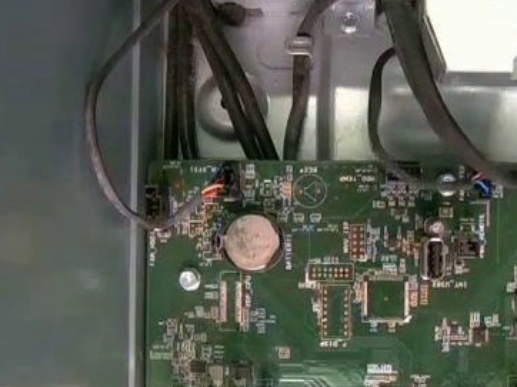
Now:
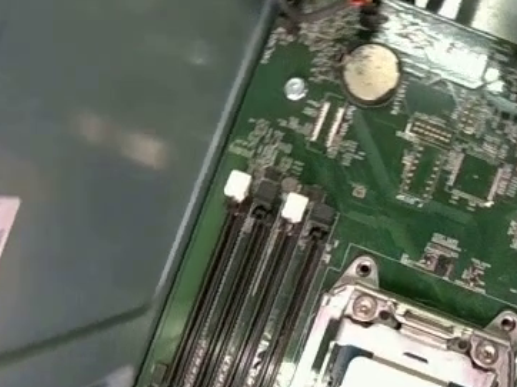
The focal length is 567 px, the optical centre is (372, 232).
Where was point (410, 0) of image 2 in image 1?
[268, 149]
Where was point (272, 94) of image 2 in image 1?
[170, 293]
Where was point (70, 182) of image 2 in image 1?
out of view
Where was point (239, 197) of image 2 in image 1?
out of view
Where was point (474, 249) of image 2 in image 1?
[409, 366]
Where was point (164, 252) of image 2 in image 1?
out of view
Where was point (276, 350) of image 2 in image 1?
out of view
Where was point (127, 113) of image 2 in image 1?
out of view
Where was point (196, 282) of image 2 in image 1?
out of view
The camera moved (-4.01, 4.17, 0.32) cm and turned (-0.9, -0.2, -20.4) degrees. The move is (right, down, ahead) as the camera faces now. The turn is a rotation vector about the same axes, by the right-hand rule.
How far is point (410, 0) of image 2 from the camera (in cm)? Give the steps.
In image 1: (268, 149)
Lens distortion: small
Corrected for the turn = (268, 149) rotated by (0.9, 0.2, 20.4) degrees = (307, 109)
Disparity in y = 109 - 0 = 109 px
Pixels from centre = 109 - 232 = -123 px
Depth = (focal length * move down - pixels from centre * move ahead) / disparity = (567 * 4.17 - (-123) * 0.32) / 109 = (2364.39 - (-39.36)) / 109 = 2403.75 / 109 = 22.1 cm
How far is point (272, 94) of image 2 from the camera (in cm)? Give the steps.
In image 1: (170, 293)
Lens distortion: small
Corrected for the turn = (170, 293) rotated by (0.9, 0.2, 20.4) degrees = (165, 210)
Disparity in y = 210 - 94 = 116 px
Pixels from centre = 210 - 232 = -22 px
Depth = (focal length * move down - pixels from centre * move ahead) / disparity = (567 * 4.17 - (-22) * 0.32) / 116 = (2364.39 - (-7.04)) / 116 = 2371.43 / 116 = 20.4 cm
